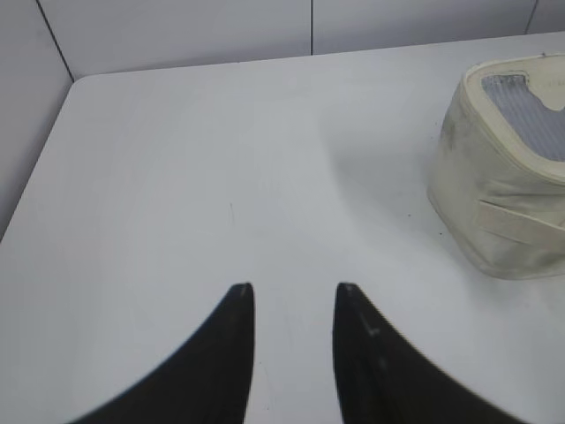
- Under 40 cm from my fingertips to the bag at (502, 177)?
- yes
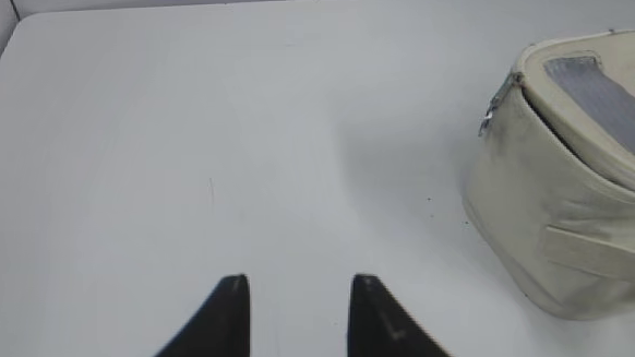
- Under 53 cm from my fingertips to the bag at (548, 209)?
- yes
